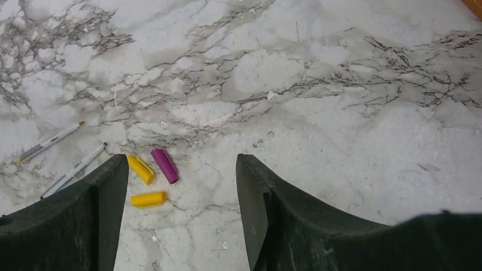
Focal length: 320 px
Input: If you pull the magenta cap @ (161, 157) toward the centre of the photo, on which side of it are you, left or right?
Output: Right.
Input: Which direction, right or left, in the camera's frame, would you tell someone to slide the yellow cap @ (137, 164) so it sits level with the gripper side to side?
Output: Right.
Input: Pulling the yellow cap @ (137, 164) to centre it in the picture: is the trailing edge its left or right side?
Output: Left.
